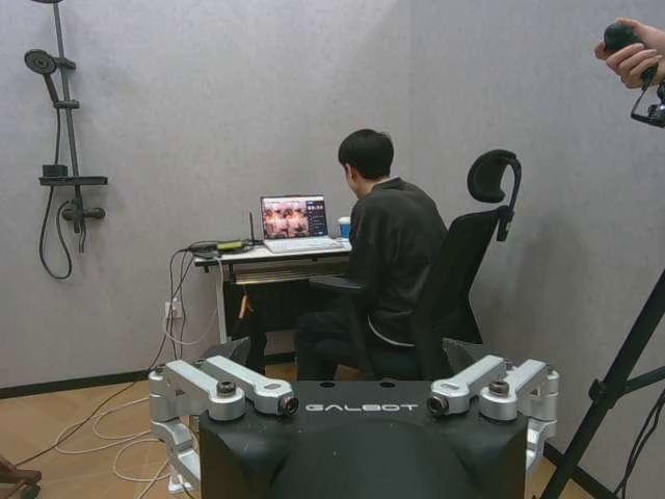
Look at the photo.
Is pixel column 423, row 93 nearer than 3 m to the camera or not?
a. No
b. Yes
b.
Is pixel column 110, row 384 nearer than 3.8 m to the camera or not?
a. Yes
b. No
a.
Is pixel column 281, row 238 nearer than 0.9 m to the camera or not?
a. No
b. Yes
a.
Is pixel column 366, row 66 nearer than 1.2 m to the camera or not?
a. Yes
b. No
b.
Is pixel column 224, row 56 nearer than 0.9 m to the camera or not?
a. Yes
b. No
b.
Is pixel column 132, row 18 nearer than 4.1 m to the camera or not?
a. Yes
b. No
a.
